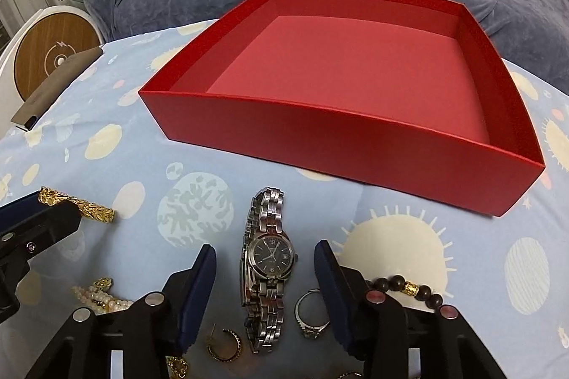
Question: As the camera sees it, how much left or right, up or down, and forward or back does the silver watch at pixel 268,256 need to travel to get to the red box at pixel 378,86? Give it in meters.
Answer: right by 0.089 m, up by 0.112 m and forward by 0.061 m

Question: The silver watch is where the cloth at pixel 418,239 has to end up. Which way does it move, left or right?
Answer: left

Question: If the gripper picked up the red box at pixel 378,86, would it bring it closer to the camera or farther from the camera to place it at the cloth at pixel 418,239?
Answer: closer

Question: To land on the red box at pixel 378,86, should the cloth at pixel 418,239 move up or down on screen?
Answer: up

Question: Does the silver watch have a width larger than 0.01 m?
Answer: yes

